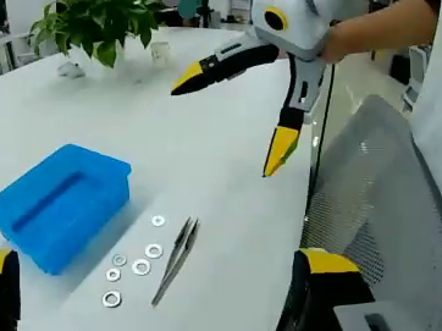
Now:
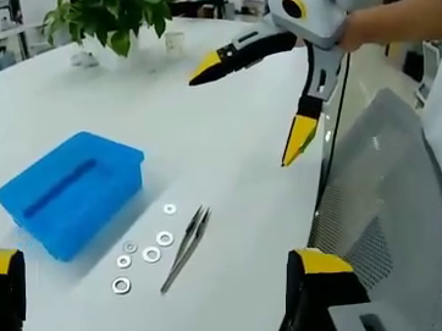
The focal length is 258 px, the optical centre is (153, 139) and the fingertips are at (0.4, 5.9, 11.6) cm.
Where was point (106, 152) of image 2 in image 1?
[93, 164]
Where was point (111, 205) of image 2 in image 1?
[99, 218]
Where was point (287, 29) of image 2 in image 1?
[269, 42]
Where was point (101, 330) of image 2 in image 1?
out of view
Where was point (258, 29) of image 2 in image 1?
[241, 41]
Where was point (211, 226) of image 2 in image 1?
[200, 238]
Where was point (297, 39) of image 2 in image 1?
[279, 51]
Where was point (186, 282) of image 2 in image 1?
[176, 294]
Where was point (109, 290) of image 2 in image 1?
[99, 303]
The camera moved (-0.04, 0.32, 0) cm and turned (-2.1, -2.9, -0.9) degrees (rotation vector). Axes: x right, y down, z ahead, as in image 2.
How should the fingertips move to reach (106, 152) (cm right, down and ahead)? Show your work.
Same point in image 1: (93, 164)
Lens distortion: small
With the camera's turn undone = (93, 164) rotated by (2.1, 2.9, 0.9) degrees = (106, 153)
Disparity in y = 153 − 152 = 1 px, too small to triangulate
Depth by eye ≈ 36.5 cm
Right of the camera = (x − centre x) × depth / focal length = (106 − 153) × 36.5 / 258 = -6.6 cm
Down from the camera = (y − centre y) × depth / focal length = (152 − 139) × 36.5 / 258 = 1.8 cm
From the fingertips = (right, down, depth) − fingertips = (-6.6, 1.8, 36.5) − (0.4, 5.9, 11.6) = (-7.0, -4.1, 24.9) cm
Is that point where the fingertips would close? no
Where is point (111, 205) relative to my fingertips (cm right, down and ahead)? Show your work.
Same point in image 1: (99, 218)
Lens distortion: small
With the camera's turn undone = (99, 218) rotated by (2.1, 2.9, 0.9) degrees = (112, 206)
Disparity in x = 112 − 111 = 1 px, too small to triangulate
Depth by eye ≈ 29.9 cm
Right of the camera ≈ -5.0 cm
Down from the camera ≈ 7.9 cm
From the fingertips = (right, down, depth) − fingertips = (-5.0, 7.9, 29.9) − (0.4, 5.9, 11.6) = (-5.4, 2.0, 18.3) cm
Is that point where the fingertips would close? no
